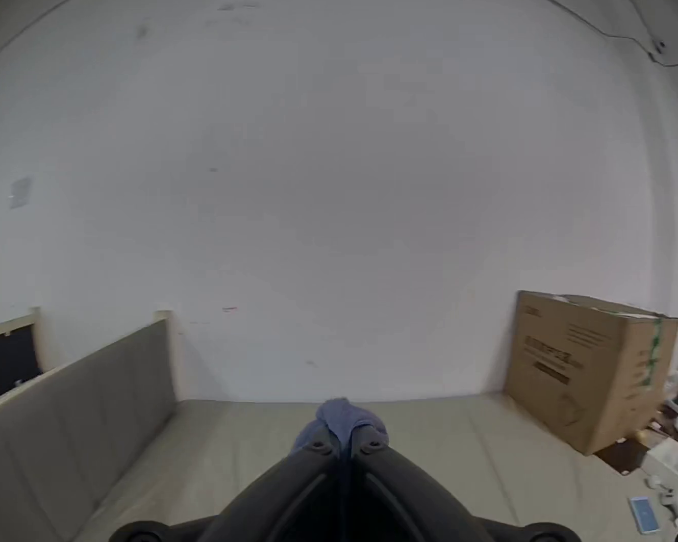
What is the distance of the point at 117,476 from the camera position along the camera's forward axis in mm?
505

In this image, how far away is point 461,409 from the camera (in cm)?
104.0

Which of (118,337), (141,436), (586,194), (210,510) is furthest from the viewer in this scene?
(586,194)

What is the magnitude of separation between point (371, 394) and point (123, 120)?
1689 millimetres

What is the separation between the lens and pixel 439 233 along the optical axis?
1.138 m

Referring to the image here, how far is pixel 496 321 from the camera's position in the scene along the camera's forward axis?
1186 mm

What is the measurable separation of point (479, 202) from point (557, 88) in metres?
1.016

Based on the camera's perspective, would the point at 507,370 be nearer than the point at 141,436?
No

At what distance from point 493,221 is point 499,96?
0.654 metres

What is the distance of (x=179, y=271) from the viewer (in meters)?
1.051

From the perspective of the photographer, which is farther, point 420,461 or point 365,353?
point 365,353

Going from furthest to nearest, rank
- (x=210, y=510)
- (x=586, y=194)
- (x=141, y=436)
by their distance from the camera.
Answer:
1. (x=586, y=194)
2. (x=141, y=436)
3. (x=210, y=510)

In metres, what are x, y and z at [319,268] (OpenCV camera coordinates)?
(-0.074, -0.008, 1.102)

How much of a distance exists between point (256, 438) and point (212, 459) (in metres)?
0.175

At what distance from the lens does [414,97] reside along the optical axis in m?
1.096

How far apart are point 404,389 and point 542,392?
0.606 m

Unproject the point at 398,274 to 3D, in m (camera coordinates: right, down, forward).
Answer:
(0.234, 0.012, 1.132)

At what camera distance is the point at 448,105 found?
1110 millimetres

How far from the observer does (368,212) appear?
110.7 centimetres

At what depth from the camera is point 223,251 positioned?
1065 mm

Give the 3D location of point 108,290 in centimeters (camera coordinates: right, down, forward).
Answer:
(-101.5, 5.7, 101.8)

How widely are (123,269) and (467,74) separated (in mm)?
1786

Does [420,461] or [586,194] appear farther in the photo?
[586,194]
